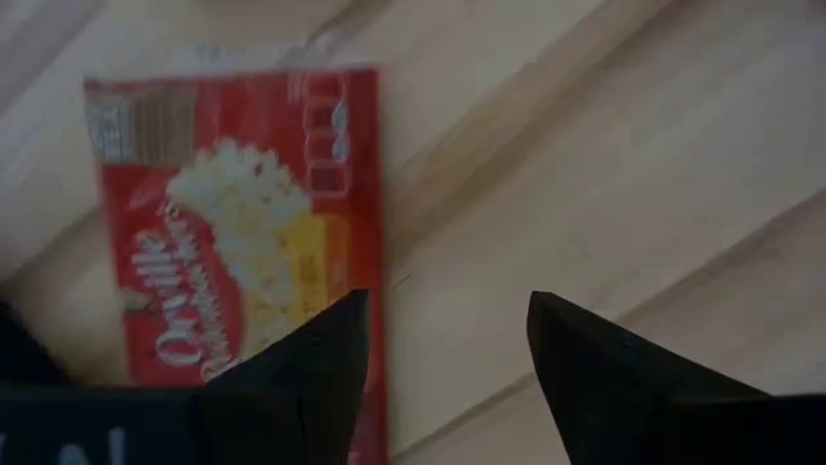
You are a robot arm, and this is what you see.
Measured left/right from the fingertips, the popcorn bag at (236, 154) sits seventy-three millimetres to the left.
In end-effector coordinates, the vertical delta from the gripper's pointing axis to the popcorn bag at (236, 154) is thirty-three millimetres up.
Along the gripper's pointing direction, the popcorn bag at (236, 154) lies ahead of the fingertips by forty-nine millimetres.
